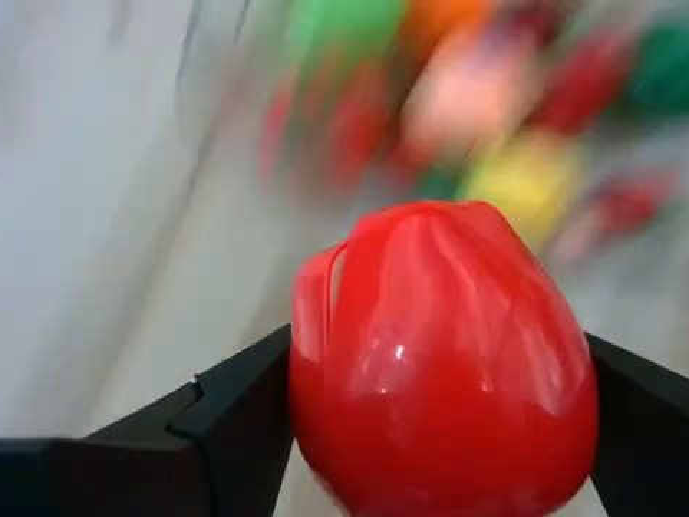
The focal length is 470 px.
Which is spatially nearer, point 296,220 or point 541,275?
point 541,275

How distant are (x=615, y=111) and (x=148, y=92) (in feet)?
0.799

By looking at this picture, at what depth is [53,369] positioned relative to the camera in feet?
0.743

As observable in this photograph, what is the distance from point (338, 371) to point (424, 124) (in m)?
0.190

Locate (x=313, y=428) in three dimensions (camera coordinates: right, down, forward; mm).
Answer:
(-5, 28, 77)

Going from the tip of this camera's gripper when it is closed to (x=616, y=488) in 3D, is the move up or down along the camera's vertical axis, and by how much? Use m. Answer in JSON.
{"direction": "down", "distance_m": 0.020}

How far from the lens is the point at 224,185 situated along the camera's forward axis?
0.232 metres

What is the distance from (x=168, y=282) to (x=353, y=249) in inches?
6.67

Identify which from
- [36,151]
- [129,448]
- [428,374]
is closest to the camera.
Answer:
[129,448]

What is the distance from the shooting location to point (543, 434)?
0.067m

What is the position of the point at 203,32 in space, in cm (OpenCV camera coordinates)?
(-6.8, -10.9, 23.1)

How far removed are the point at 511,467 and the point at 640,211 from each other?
0.774ft

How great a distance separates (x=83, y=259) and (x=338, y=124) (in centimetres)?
13.6

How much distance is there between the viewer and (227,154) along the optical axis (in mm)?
232

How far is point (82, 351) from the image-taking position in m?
0.227

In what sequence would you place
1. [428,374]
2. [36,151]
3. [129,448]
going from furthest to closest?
[36,151] > [428,374] > [129,448]

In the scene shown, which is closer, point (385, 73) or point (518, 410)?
point (518, 410)

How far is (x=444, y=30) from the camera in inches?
9.39

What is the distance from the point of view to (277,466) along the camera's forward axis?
88 millimetres

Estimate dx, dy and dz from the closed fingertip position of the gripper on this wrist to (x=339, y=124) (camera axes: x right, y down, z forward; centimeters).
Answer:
(-2.2, -8.8, 12.7)

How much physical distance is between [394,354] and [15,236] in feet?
0.731

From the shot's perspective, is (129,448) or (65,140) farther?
(65,140)

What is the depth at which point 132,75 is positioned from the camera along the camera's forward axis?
0.752 ft

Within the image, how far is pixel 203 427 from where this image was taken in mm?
62

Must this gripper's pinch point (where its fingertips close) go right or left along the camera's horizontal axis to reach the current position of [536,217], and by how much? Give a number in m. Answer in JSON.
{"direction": "right", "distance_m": 0.083}

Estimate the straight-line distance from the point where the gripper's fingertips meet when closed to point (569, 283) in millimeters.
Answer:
170

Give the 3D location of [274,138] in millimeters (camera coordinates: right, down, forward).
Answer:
(-34, -59, 233)
